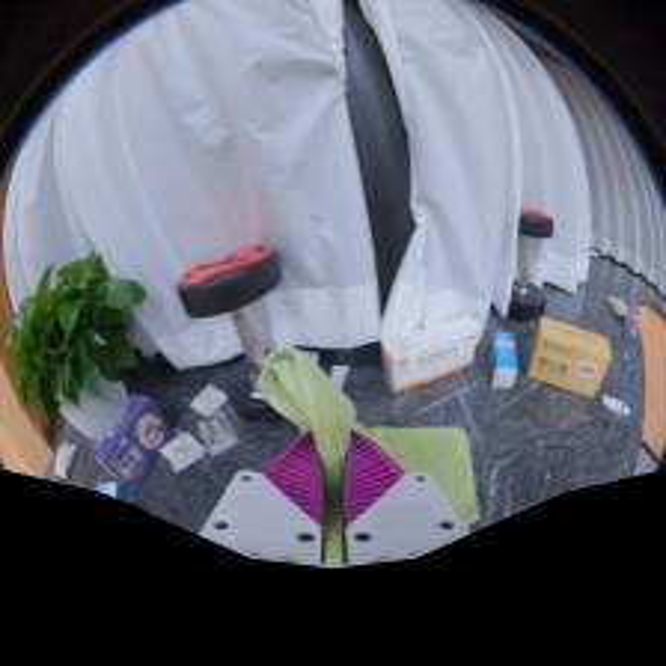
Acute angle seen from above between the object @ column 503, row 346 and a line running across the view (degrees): 65
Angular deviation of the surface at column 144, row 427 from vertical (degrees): 4
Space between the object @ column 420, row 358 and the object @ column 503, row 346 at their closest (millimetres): 33
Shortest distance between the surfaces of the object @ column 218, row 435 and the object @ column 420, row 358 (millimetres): 274
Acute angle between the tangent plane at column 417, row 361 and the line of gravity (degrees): 4
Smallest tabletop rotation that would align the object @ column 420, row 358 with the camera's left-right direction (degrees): 12
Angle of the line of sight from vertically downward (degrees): 59
